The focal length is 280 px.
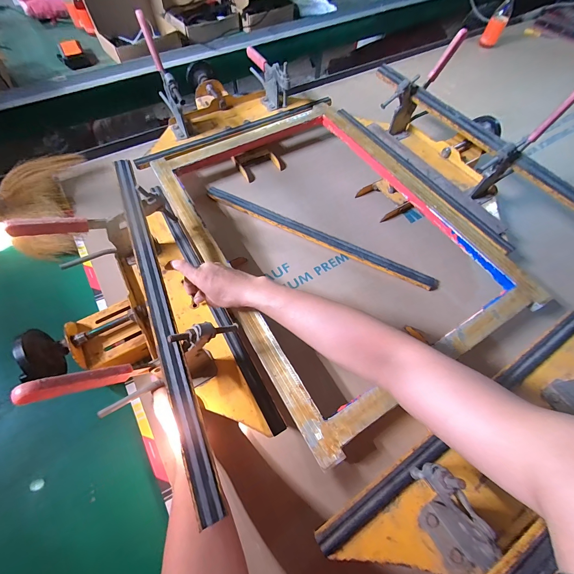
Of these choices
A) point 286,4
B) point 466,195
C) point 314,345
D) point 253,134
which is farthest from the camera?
point 286,4

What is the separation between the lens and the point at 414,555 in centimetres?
36.4

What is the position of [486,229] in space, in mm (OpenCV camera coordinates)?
(448, -129, 621)

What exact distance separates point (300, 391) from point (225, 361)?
0.457ft

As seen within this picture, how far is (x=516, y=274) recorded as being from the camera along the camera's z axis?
1.783ft

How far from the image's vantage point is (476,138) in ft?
2.01

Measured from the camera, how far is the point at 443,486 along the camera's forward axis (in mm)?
309

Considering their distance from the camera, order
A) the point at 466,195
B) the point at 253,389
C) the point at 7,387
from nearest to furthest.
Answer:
the point at 253,389
the point at 7,387
the point at 466,195

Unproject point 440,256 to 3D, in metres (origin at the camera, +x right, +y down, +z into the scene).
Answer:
(0.359, -0.071, 0.650)

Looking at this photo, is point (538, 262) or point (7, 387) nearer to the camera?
point (7, 387)

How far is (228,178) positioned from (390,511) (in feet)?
2.62

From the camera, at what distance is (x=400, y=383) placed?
0.33 meters

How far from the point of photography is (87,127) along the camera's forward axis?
6.247 ft

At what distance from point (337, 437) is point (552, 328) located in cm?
45.6

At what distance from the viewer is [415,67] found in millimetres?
1145

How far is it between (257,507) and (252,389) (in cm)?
17.9

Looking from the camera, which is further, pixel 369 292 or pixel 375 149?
pixel 375 149

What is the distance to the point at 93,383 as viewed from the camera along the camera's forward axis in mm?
303

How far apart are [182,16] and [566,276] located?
1778 mm

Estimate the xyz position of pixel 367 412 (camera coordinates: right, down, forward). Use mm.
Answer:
(126, 196, 432)

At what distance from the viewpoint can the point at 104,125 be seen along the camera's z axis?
6.263 feet

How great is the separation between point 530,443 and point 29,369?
2.033 ft

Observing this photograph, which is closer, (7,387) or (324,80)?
(7,387)
